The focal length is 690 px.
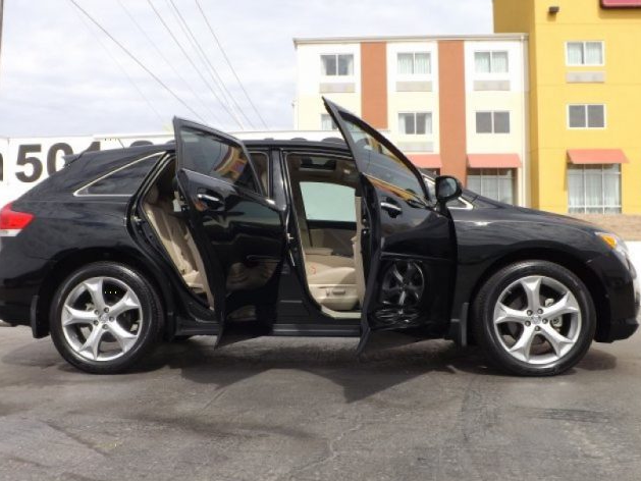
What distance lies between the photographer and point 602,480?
2807 millimetres

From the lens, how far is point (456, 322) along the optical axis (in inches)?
179

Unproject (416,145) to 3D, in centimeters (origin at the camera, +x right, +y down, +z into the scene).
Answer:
(504, -502, 3653)

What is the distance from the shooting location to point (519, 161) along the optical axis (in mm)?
35962

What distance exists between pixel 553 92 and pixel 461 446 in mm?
35202

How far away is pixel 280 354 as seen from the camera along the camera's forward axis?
5730mm

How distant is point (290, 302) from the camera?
181 inches

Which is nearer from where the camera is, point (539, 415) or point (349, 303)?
point (539, 415)

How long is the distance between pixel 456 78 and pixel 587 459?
35.3 metres

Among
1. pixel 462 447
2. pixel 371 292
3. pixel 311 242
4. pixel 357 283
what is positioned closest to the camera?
pixel 462 447

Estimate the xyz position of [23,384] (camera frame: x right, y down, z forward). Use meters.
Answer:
(-1.99, 0.97, 4.60)

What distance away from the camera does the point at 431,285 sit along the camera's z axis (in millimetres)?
4462

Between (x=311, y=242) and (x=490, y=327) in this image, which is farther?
(x=311, y=242)

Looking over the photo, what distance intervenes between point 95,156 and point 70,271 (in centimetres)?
89

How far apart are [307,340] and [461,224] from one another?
7.98 ft

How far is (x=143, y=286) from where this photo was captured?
4.71m

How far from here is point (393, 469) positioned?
2.94m

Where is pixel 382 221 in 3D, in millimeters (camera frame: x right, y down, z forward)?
(372, -113, 4155)

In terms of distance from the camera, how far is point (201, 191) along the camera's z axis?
4.18 metres

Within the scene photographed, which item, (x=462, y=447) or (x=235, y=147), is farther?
(x=235, y=147)

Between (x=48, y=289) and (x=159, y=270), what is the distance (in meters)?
0.85

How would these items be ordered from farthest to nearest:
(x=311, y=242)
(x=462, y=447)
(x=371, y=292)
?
(x=311, y=242), (x=371, y=292), (x=462, y=447)

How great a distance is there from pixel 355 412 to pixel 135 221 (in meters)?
2.07
